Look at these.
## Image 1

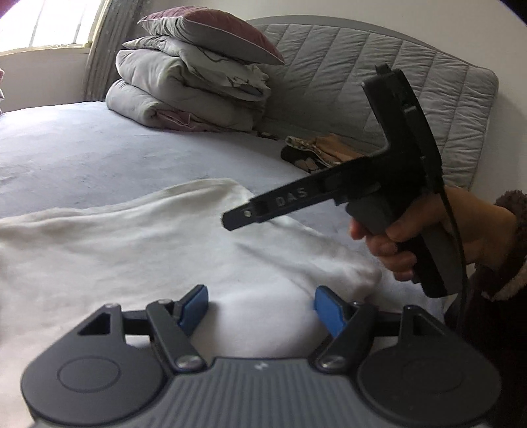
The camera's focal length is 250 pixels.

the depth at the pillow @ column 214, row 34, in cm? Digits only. 54.1
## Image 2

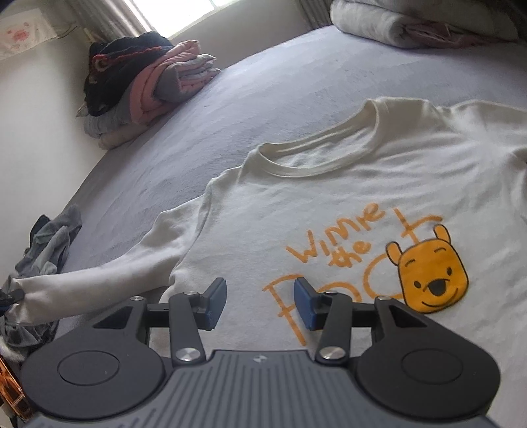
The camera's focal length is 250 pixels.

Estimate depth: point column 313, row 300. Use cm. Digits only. 9.8
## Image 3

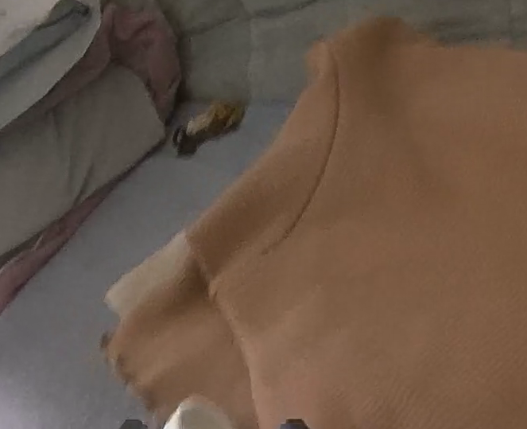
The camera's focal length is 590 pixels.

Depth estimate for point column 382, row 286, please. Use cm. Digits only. 20.3
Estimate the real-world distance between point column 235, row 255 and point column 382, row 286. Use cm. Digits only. 8.0
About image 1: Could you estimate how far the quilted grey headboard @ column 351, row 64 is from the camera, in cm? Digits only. 74.5
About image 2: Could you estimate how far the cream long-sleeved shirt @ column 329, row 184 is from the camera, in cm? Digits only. 21.5
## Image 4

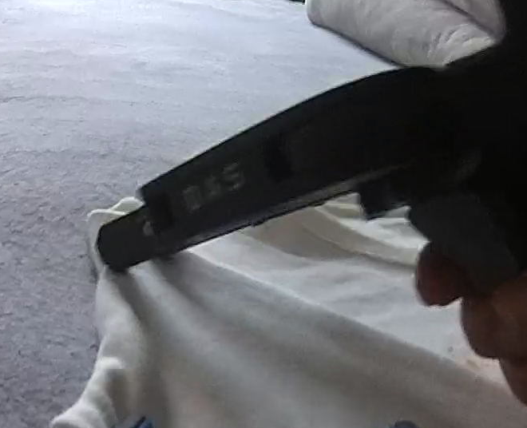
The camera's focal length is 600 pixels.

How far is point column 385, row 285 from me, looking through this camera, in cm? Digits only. 24.8
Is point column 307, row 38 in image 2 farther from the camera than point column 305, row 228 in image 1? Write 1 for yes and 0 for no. 1
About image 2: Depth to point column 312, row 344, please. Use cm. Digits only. 13.3
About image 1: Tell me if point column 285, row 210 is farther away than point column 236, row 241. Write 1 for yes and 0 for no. 0
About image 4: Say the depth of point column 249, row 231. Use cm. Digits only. 27.1
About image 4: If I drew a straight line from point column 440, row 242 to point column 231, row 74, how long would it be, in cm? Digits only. 45.6
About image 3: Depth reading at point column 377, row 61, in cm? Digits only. 29.4
